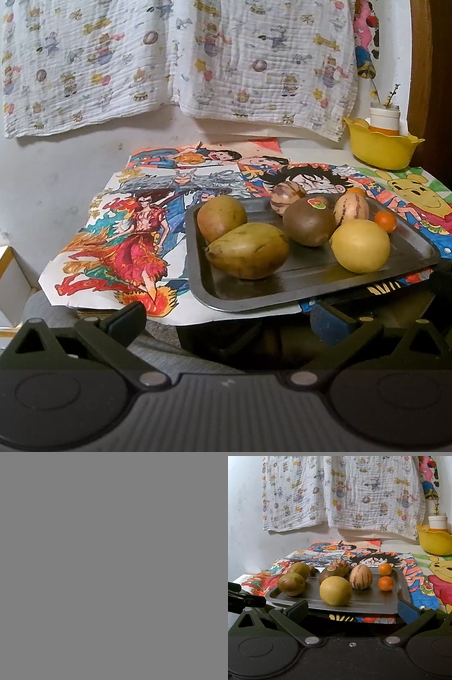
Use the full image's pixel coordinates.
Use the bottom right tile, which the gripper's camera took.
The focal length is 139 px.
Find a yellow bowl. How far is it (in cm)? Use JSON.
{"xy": [439, 541], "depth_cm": 42.7}
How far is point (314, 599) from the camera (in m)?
0.278
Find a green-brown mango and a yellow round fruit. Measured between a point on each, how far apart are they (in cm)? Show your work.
Green-brown mango: pixel (291, 584), depth ≈ 26.4 cm
Yellow round fruit: pixel (335, 590), depth ≈ 22.4 cm
Difference across the image ≈ 9.8 cm
Depth difference = 26.4 - 22.4 = 4.0 cm
Straight-line distance = sqrt(difference across the image^2 + depth difference^2) = sqrt(9.8^2 + 4.0^2) = 10.6 cm
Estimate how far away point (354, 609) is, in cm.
22.2
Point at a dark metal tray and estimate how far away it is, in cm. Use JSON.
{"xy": [401, 587], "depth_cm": 27.1}
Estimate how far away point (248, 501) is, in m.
0.776
